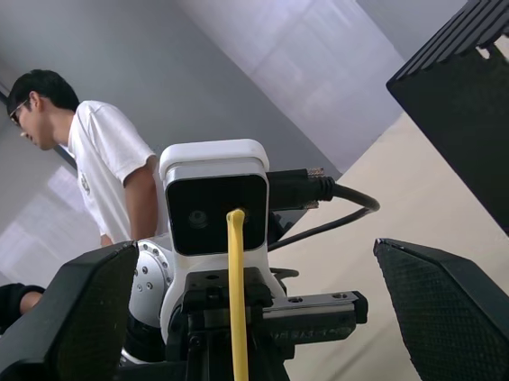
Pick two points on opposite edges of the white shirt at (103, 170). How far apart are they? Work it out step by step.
Real span: about 34.5 cm
Edge pixels: (91, 214), (120, 111)
Span in the image = sqrt((120 - 91)^2 + (214 - 111)^2) = 107 px
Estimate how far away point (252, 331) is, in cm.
14.0
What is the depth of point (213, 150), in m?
0.14
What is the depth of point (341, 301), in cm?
14.7
